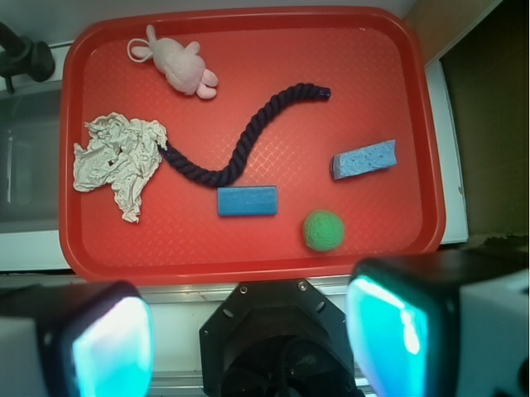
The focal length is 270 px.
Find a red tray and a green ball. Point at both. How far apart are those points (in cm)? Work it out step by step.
Red tray: pixel (249, 263), depth ≈ 28.7 cm
Green ball: pixel (323, 231), depth ≈ 25.9 cm
Offset in the image plane ≈ 7.9 cm
Depth offset = 28.7 − 25.9 = 2.8 cm
Distance = √(offset in the image plane² + depth offset²) = √(7.9² + 2.8²) = 8.4 cm
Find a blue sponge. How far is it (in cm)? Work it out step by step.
Position in the image: (364, 160)
Edges: (331, 168), (395, 152)
Apparent size = √((395 − 331)² + (168 − 152)²) = 66 px
True size ≈ 6.9 cm
Depth = focal length × true size ÷ apparent size = 270 × 6.9 ÷ 66 = 28.2 cm
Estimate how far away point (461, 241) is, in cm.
30.1
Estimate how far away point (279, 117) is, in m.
0.31
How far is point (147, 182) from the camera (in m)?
0.30
